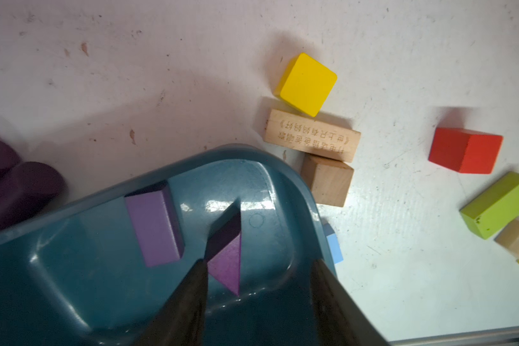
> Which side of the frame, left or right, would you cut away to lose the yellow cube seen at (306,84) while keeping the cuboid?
right
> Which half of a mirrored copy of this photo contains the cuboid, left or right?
right
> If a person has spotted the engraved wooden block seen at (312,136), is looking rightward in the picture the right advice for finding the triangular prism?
no
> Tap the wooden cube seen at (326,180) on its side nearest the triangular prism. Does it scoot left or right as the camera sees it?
right
